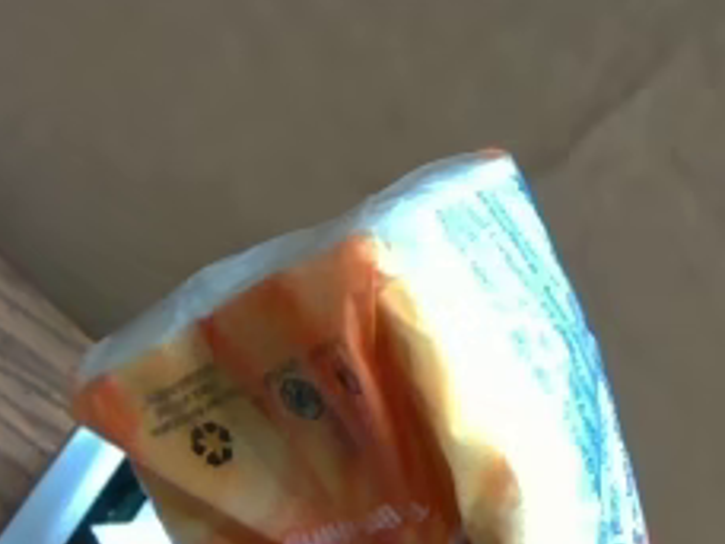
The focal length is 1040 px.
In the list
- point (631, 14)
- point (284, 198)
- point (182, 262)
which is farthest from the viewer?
point (182, 262)

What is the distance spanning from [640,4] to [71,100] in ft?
0.44

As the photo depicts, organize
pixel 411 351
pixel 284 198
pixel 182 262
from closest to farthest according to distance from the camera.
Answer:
pixel 411 351
pixel 284 198
pixel 182 262

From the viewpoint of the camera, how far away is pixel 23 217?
0.27 m

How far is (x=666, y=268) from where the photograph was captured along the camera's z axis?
0.21m

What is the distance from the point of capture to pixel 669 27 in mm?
185

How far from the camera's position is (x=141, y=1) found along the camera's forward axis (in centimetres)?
23.2

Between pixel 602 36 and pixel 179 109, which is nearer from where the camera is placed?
pixel 602 36

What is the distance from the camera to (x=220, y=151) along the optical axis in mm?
241

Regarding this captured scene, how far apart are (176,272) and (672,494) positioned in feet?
0.43

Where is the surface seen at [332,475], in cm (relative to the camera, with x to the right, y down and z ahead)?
(-0.2, 1.8, 9.4)

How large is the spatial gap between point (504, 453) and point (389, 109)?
0.14 meters

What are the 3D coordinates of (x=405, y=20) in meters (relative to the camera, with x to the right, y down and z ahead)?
(0.009, -0.050, 0.207)

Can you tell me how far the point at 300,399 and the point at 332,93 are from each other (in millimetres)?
138

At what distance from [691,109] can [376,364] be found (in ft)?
0.41

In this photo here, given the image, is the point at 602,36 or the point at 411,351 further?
the point at 602,36

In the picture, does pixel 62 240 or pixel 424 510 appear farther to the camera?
pixel 62 240

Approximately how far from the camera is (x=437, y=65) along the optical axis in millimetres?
209

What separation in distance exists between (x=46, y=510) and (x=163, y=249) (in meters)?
0.11

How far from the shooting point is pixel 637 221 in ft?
0.67

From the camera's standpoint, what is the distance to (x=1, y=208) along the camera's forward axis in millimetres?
274

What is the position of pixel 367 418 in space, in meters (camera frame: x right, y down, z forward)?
(0.001, 0.013, 0.090)

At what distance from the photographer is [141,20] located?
0.23m
